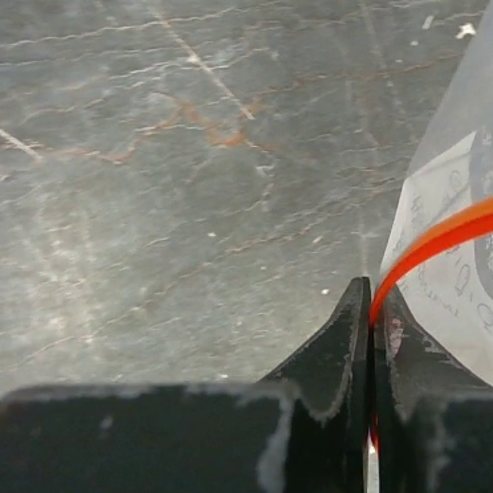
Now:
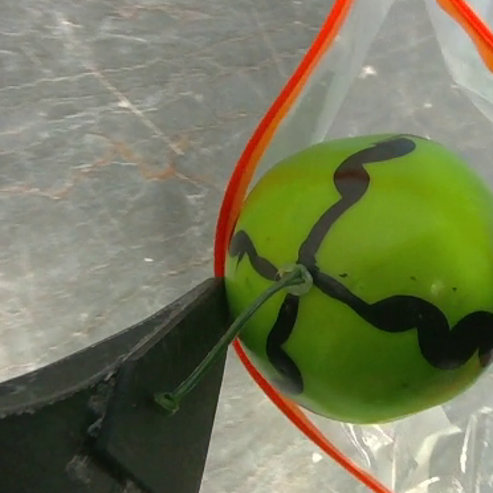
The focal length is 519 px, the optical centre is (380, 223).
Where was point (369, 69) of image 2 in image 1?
[469, 27]
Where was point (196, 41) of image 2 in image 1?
out of view
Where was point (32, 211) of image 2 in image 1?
[92, 176]
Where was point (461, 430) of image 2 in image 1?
out of view
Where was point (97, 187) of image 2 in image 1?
[160, 152]
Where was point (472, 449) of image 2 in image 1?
out of view
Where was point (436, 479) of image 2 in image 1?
out of view
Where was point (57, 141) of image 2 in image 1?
[120, 99]
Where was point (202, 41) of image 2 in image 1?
out of view
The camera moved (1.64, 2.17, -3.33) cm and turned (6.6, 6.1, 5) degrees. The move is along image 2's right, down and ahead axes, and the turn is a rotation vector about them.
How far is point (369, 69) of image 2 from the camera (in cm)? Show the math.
Match in image 1: (469, 27)
Lens distortion: small
Without the rotation = (469, 27) rotated by (-6.6, -6.1, -5) degrees = (397, 90)
Shift in x = 397 - 369 = 28 px
Pixels from centre = 397 - 380 = 17 px
Depth = (focal length * move right - pixels from centre * move ahead) / shift = (519 * 1.64 - 17 * (-3.33)) / 28 = (851.16 - (-56.61)) / 28 = 907.77 / 28 = 32.4 cm
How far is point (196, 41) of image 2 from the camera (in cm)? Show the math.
Match in image 1: out of view, so can't triangulate
Estimated depth ~ 27.2 cm
